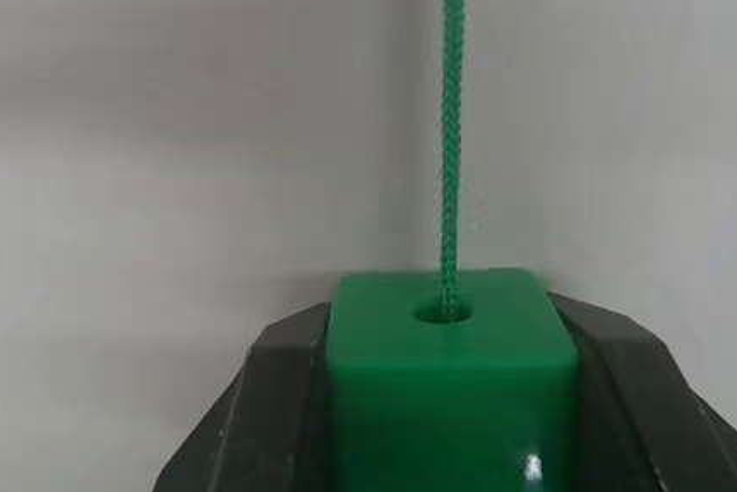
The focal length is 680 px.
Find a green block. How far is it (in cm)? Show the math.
Position in the image: (453, 414)
Edge pixels: (334, 421), (573, 412)
Size in the image = √((573 - 334)² + (421 - 412)²) = 239 px
True size ≈ 2.6 cm
Distance from the camera = focal length · true size / size in the image = 680 · 2.6 / 239 = 7.4 cm
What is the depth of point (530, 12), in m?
0.086
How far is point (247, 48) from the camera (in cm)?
8.9
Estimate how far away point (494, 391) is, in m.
0.073
